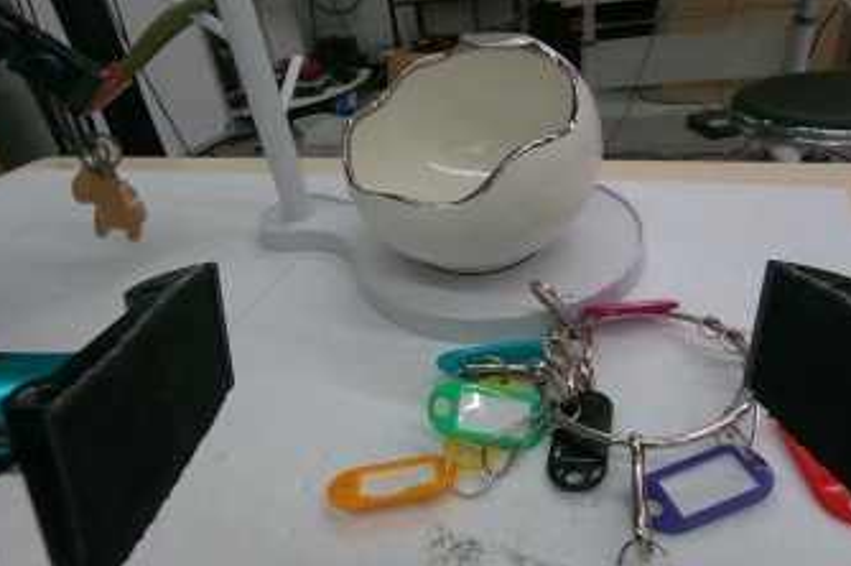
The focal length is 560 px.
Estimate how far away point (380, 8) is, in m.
3.079
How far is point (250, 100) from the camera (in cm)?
34.2
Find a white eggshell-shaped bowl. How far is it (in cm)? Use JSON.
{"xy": [470, 151], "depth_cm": 33.7}
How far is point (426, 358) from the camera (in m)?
0.266
